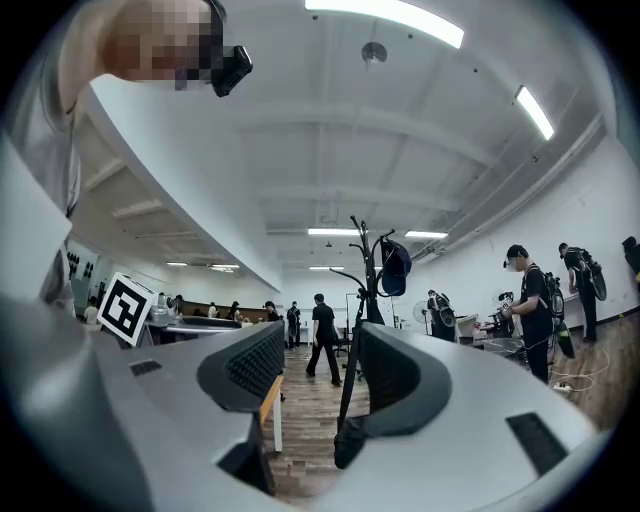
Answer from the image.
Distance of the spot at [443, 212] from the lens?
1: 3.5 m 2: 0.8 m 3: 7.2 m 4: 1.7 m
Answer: 1
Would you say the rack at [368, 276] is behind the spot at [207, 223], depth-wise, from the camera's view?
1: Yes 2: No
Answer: 2
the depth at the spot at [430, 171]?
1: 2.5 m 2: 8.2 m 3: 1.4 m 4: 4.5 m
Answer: 1
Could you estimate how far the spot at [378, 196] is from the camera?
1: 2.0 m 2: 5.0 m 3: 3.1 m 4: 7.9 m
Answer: 3
